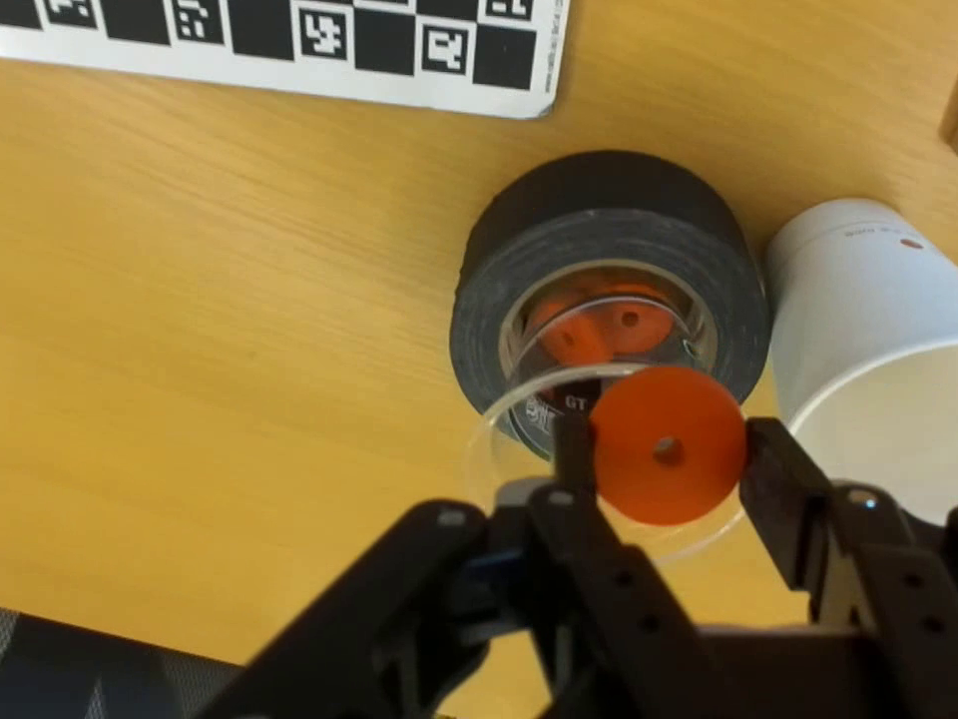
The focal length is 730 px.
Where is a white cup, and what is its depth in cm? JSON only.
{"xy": [943, 407], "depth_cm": 26.2}
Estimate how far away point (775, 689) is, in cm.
8.6
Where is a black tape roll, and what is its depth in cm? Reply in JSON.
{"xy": [606, 206], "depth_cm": 24.0}
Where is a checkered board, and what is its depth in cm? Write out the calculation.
Position in the image: (459, 56)
Edges: (14, 58), (560, 58)
Apparent size = 560 − 14 = 546 px
Real size ≈ 18.1 cm
Depth = focal length × real size ÷ apparent size = 730 × 18.1 ÷ 546 = 24.2 cm
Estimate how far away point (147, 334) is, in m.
0.34
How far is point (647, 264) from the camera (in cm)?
25.1
